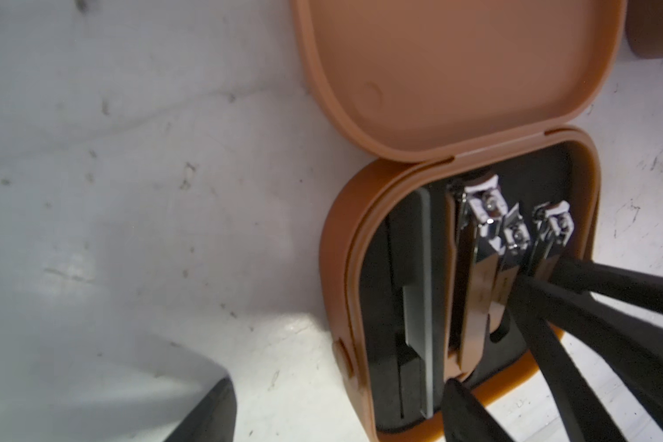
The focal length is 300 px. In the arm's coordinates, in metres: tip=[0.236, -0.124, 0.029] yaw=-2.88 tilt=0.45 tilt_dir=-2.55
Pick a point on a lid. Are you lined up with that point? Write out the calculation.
Lid: pixel (452, 60)
Spot straight below the gripper: (325, 362)
Error right in the picture ≈ 0.032 m
Error up in the picture ≈ 0.092 m
Picture right, in the arm's axes = (cos(yaw), sin(yaw)) = (cos(-2.88), sin(-2.88)) = (-0.966, -0.259)
Picture up, in the arm's axes = (-sin(yaw), cos(yaw)) = (0.259, -0.966)
Move = error right · picture right + error up · picture up = 0.032 · (-0.966, -0.259) + 0.092 · (0.259, -0.966) = (-0.007, -0.097) m
Goal = tip + move = (0.236, -0.124) + (-0.007, -0.097) = (0.229, -0.221) m
Length of the move = √((-0.007)² + (-0.097)²) = 0.097 m
Lined up (within 0.02 m)? 0.097 ≥ 0.02, so no
